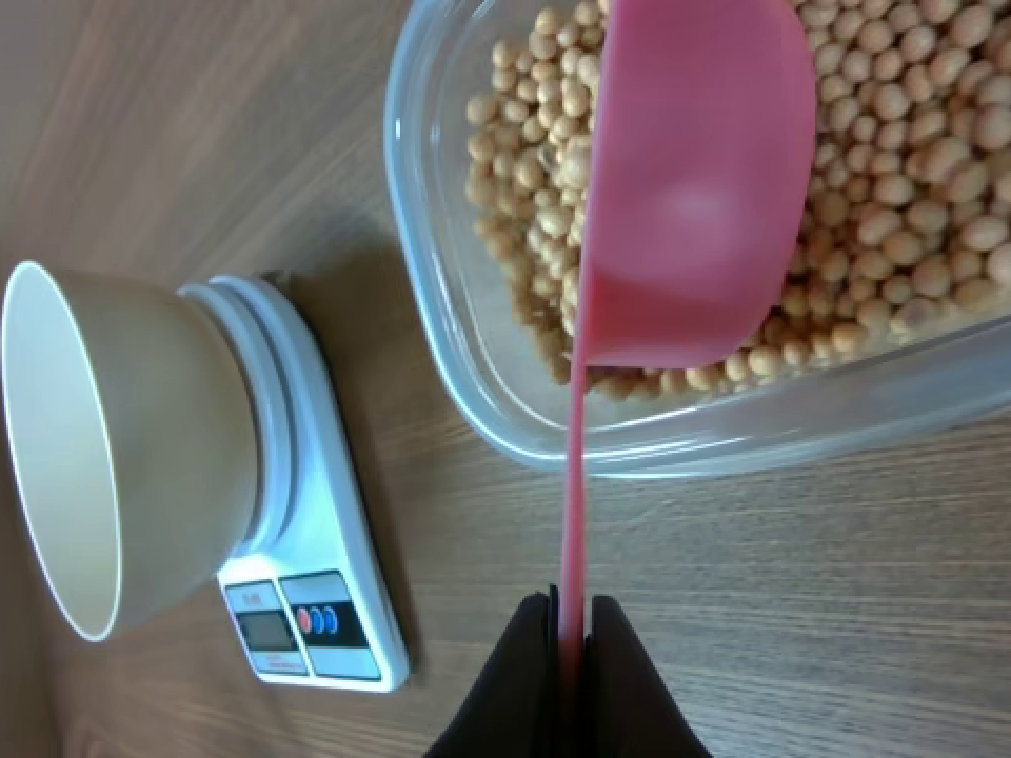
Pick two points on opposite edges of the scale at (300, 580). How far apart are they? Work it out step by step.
Actual span ~ 21.1 cm
Opposite edges: (217, 279), (332, 687)
Apparent span = sqrt((332 - 217)**2 + (687 - 279)**2) = 424 px
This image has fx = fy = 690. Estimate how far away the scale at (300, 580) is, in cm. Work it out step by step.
Depth = focal length * actual span / apparent span = 690 * 21.1 / 424 = 34.3 cm
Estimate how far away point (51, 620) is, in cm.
83.4
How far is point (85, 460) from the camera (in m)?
0.37
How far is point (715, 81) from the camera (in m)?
0.10
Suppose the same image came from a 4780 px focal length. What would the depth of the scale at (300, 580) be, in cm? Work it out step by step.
Depth = focal length * actual span / apparent span = 4780 * 21.1 / 424 = 237.9 cm
